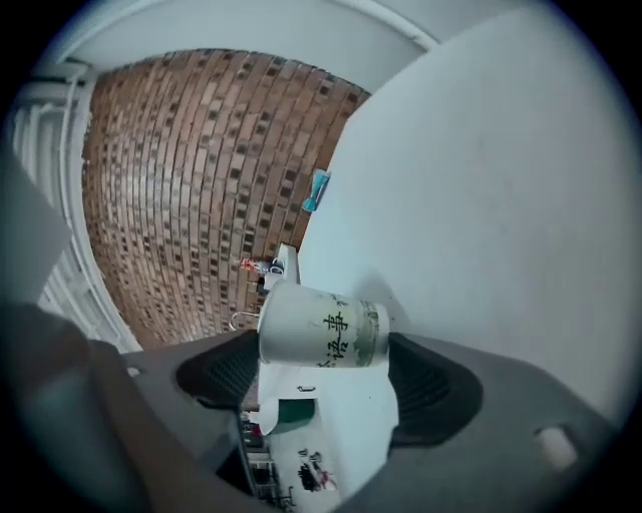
Q1. Give me the range from the camera to point (349,265).
A1. 223 mm

Q2. What's the depth of point (320,193) in this frame?
A2. 524 mm

Q3. Please verify whether the lens is less than 50 mm from the paper cup seen at (321,326).
A3. No

